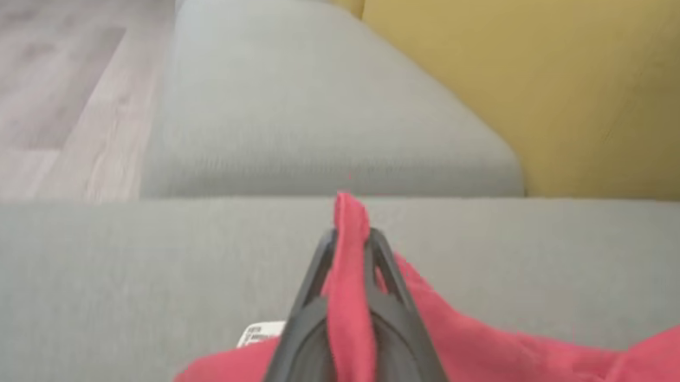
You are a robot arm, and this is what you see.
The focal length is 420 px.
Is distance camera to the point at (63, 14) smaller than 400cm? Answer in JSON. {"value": true}
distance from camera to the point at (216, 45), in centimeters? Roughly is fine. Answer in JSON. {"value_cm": 83}
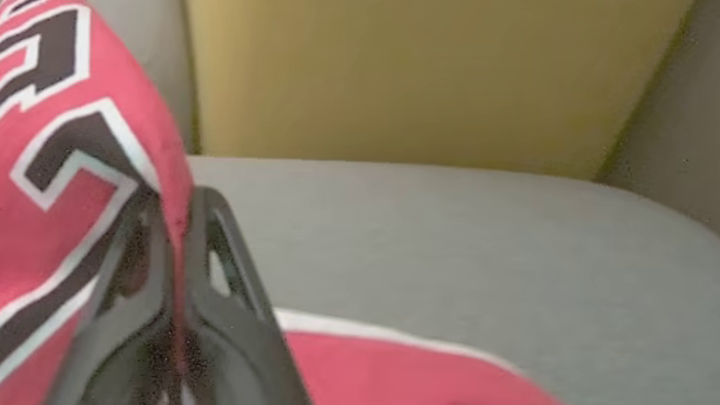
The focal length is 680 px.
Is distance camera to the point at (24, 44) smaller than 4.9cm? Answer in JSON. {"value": false}
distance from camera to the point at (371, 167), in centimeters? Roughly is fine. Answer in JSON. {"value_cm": 43}
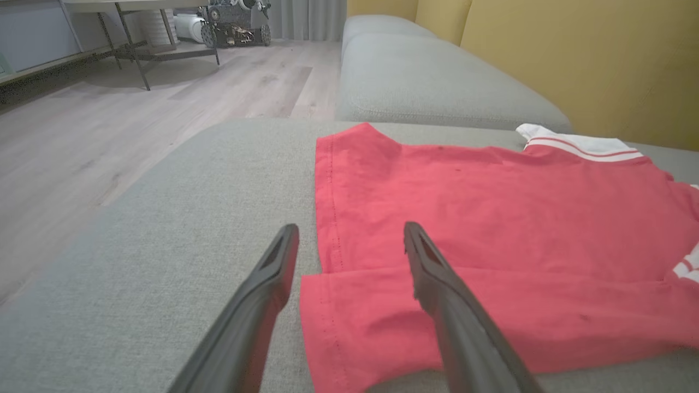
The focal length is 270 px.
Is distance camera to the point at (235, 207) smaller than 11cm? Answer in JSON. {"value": false}
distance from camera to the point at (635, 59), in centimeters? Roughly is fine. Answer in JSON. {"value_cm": 51}
